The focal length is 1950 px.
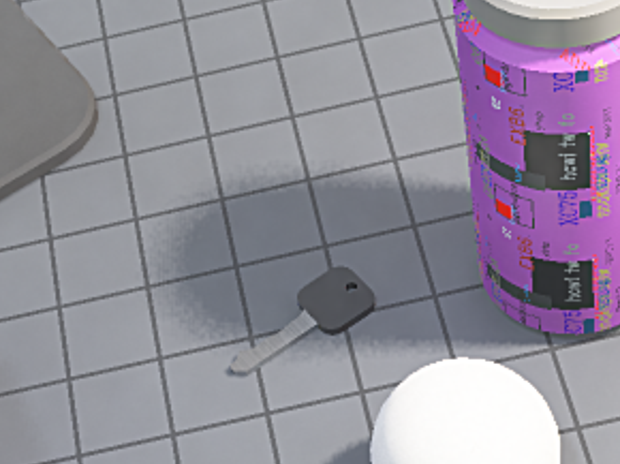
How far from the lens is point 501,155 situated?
0.58 m

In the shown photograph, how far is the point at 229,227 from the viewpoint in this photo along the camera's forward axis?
694 millimetres

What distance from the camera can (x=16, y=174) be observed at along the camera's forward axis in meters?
0.71

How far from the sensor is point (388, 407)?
58.2cm
